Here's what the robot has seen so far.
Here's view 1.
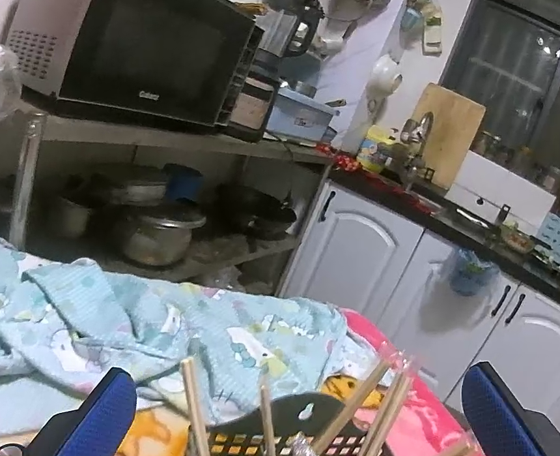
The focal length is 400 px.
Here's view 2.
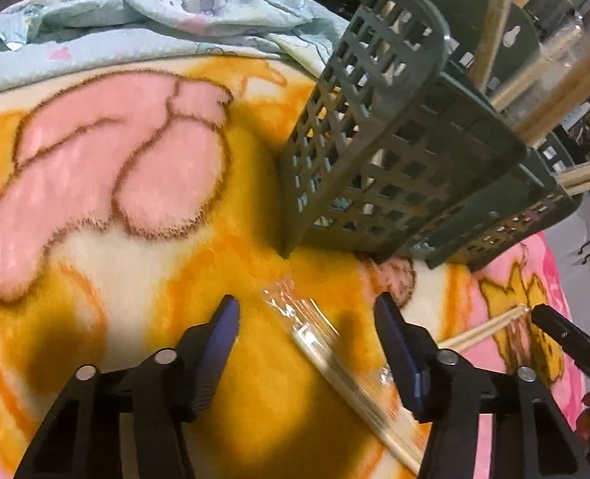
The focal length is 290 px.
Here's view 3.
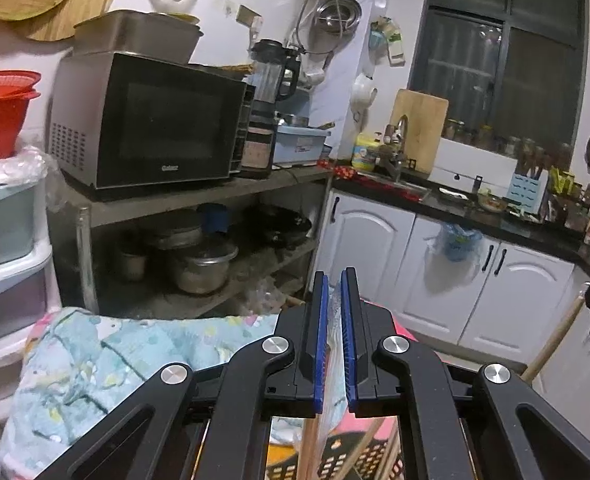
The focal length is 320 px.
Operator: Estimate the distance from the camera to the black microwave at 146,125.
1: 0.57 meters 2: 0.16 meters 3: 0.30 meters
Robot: 1
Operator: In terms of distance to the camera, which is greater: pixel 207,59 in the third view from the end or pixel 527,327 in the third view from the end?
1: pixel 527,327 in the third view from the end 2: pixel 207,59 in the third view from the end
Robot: 1
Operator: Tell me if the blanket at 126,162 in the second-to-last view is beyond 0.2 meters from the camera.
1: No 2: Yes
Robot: 1
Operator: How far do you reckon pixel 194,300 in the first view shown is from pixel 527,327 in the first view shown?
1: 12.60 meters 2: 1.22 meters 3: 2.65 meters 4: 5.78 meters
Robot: 2
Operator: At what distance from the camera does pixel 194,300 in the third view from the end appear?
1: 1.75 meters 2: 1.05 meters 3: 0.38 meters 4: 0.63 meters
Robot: 4
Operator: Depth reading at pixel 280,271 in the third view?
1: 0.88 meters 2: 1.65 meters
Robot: 2
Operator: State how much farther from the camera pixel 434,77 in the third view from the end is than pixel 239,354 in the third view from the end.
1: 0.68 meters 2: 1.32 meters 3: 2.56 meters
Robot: 2
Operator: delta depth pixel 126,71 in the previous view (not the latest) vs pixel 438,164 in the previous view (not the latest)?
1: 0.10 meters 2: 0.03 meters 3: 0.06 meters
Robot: 3
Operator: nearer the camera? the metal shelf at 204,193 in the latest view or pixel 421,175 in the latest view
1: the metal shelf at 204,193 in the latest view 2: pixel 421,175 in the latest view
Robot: 1
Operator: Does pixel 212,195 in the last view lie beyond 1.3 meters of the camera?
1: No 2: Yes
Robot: 1
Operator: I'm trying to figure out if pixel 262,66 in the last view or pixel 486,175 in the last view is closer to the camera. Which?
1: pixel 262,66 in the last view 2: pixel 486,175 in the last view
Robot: 1
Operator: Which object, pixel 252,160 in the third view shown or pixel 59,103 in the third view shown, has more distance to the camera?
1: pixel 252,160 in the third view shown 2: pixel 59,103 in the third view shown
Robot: 1
